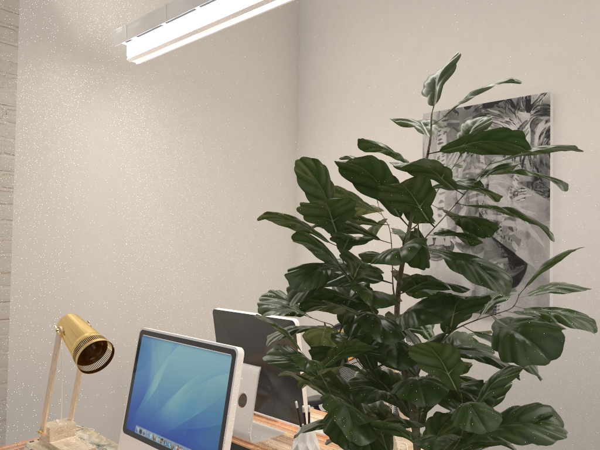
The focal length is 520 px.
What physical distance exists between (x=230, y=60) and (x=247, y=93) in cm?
24

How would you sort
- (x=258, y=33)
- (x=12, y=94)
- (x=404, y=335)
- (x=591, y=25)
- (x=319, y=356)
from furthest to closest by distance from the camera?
(x=258, y=33), (x=591, y=25), (x=12, y=94), (x=319, y=356), (x=404, y=335)

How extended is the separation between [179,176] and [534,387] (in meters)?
2.31

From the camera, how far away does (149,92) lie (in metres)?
2.99

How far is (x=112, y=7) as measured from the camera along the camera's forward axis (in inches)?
111

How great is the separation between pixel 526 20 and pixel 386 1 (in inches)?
38.4

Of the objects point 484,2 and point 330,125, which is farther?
point 330,125

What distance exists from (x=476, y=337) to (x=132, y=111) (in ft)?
7.63

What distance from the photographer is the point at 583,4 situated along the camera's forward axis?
265 cm

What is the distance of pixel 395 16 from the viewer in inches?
133

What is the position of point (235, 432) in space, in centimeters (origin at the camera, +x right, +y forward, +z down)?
(-25, 201, 77)

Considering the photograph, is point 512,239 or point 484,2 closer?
point 512,239

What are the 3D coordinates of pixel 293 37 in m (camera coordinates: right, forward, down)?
(-0.05, 3.91, -1.47)

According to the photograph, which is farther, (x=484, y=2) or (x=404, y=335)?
(x=484, y=2)

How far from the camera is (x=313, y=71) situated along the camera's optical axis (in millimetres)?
3844

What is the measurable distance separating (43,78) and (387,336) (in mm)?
2476

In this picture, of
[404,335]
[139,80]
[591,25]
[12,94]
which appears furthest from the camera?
[139,80]

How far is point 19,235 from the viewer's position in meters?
2.46

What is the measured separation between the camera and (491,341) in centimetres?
75

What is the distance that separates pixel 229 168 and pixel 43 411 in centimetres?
196

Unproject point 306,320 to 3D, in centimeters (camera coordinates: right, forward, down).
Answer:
(5, 381, 64)

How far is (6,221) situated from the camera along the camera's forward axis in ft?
7.93

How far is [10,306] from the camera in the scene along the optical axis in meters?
2.43
